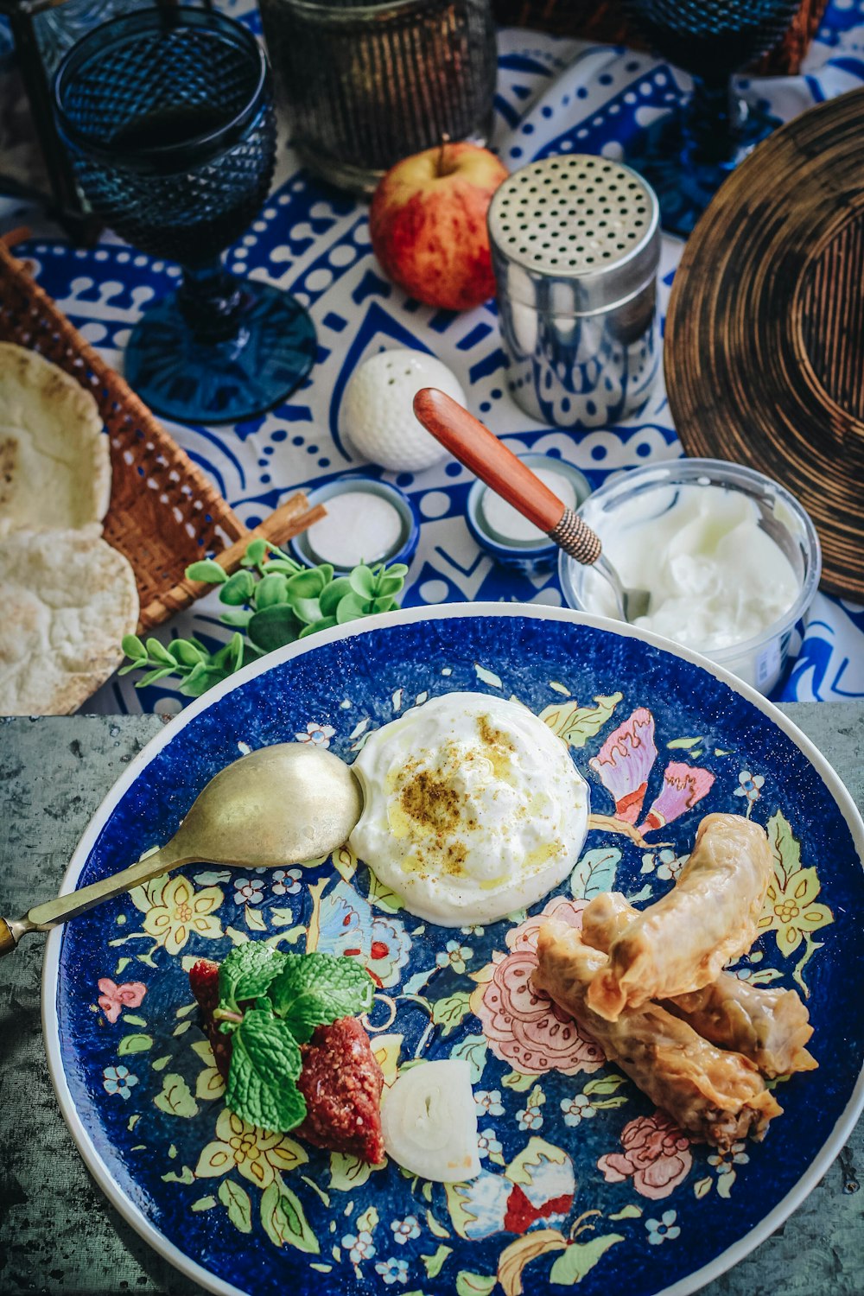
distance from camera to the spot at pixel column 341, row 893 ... 58.9 centimetres
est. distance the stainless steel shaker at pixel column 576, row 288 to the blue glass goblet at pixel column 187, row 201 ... 15.3 centimetres
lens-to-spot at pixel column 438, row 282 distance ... 78.9 centimetres
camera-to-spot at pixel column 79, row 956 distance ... 57.6 centimetres
